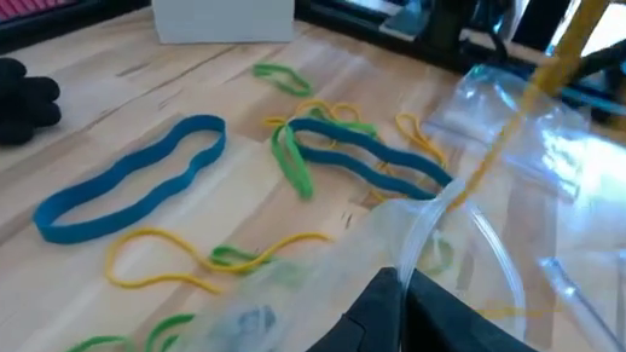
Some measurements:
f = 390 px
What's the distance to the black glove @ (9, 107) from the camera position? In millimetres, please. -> Roughly 288 millimetres from the viewpoint.
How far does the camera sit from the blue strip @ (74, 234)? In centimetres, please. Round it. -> The blue strip @ (74, 234) sits about 24 centimetres away.
